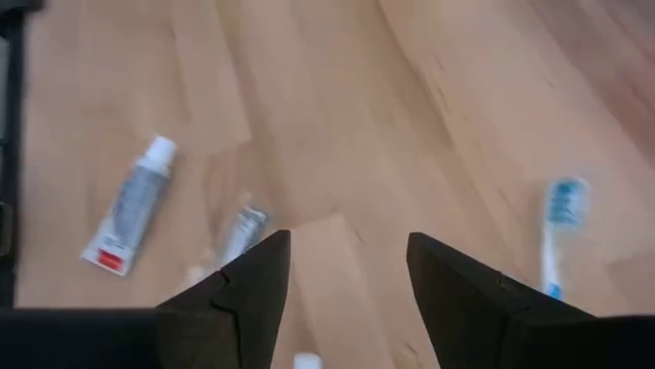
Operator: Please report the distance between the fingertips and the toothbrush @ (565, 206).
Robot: Around 160 millimetres, I'd say.
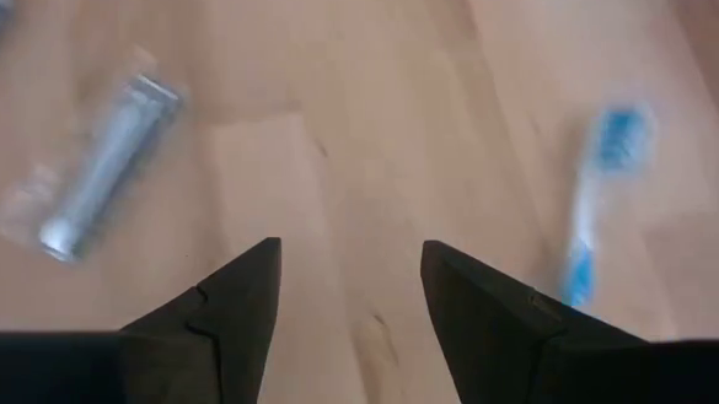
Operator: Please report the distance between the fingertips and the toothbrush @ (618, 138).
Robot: Around 137 millimetres, I'd say.
